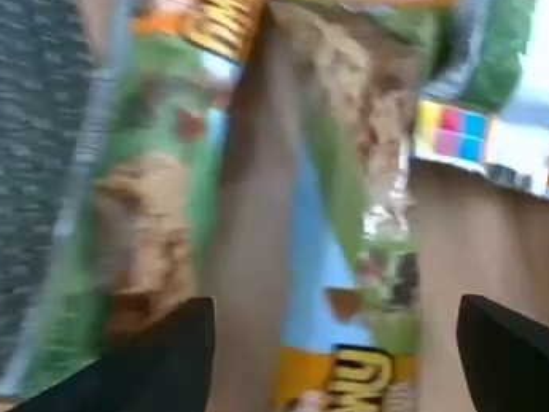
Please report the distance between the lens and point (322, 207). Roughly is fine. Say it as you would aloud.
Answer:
eleven centimetres
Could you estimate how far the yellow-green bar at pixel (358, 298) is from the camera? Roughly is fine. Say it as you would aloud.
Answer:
eleven centimetres
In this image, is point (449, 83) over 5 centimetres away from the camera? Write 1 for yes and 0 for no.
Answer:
1
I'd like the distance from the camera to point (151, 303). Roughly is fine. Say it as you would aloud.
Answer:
eleven centimetres
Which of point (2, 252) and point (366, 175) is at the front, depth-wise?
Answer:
point (366, 175)
